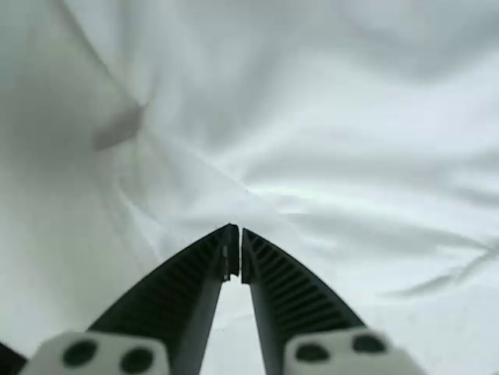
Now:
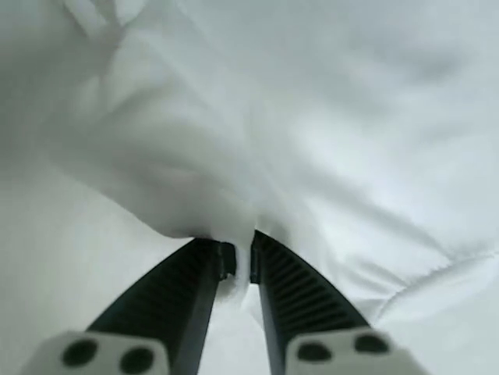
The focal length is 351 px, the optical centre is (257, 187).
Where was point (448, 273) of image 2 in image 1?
out of view
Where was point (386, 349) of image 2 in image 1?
on the gripper
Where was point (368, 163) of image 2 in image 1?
[448, 112]
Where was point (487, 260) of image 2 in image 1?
out of view
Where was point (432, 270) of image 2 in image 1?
out of view
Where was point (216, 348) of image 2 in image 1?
hidden
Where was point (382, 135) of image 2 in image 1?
[461, 78]
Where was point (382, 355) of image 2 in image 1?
on the gripper
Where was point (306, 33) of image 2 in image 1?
out of view
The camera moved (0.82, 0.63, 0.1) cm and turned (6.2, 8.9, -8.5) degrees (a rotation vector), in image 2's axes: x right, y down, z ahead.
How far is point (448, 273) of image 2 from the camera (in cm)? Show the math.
Same point in image 1: out of view, so can't triangulate
Depth by eye ≈ 18.3 cm
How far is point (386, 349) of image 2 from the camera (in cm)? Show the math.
Same point in image 1: it moves with the camera, so can't triangulate
Depth by eye ≈ 7.5 cm
